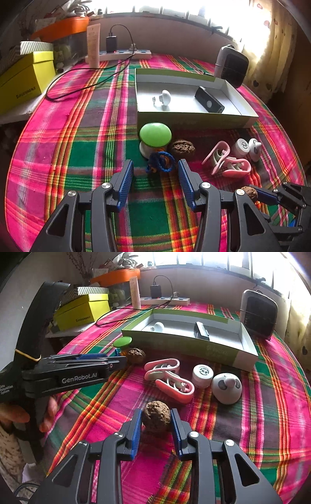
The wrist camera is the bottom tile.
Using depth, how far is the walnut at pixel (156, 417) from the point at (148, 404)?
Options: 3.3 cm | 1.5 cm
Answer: 1.5 cm
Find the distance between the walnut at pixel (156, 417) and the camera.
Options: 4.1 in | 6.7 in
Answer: 4.1 in
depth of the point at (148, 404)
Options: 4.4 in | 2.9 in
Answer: 4.4 in
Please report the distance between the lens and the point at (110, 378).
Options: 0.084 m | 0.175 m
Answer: 0.175 m
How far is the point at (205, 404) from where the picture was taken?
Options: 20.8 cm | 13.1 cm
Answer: 13.1 cm
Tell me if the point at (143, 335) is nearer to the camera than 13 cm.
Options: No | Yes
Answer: No
